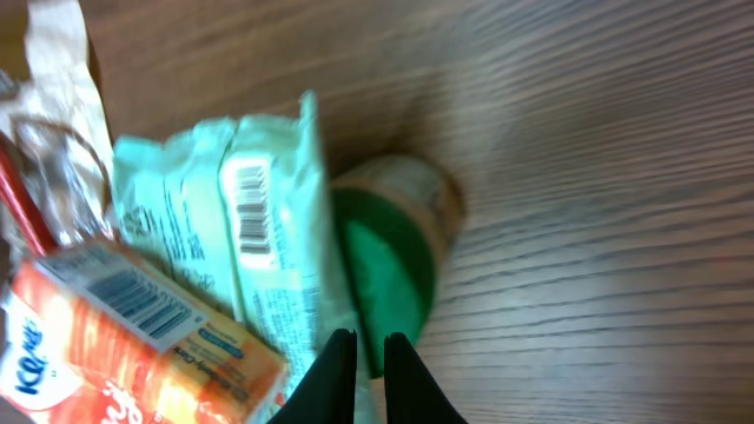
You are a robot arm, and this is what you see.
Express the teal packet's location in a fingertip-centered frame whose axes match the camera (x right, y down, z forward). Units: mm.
(-42, -38, 10)
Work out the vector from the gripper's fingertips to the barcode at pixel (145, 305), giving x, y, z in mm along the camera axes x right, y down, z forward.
(-64, -8, 12)
